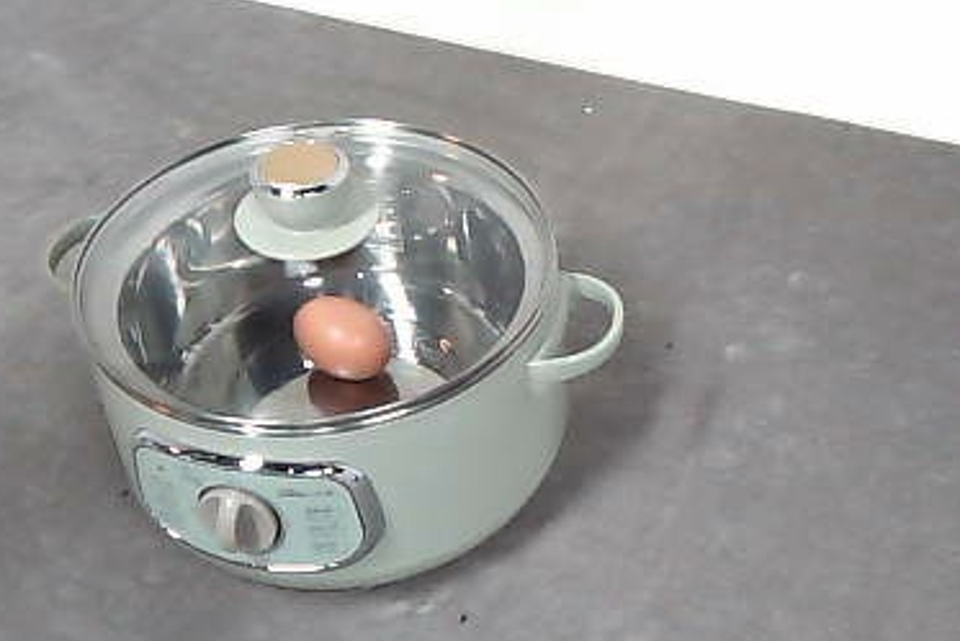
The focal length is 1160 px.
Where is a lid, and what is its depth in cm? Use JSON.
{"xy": [400, 220], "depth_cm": 63.5}
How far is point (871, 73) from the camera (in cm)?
85.2
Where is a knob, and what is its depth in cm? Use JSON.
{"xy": [245, 523], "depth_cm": 52.7}
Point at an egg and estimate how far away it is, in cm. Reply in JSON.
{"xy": [341, 335], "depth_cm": 60.9}
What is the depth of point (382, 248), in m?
0.645
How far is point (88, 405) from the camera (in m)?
0.701
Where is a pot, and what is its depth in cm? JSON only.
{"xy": [312, 480], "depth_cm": 51.6}
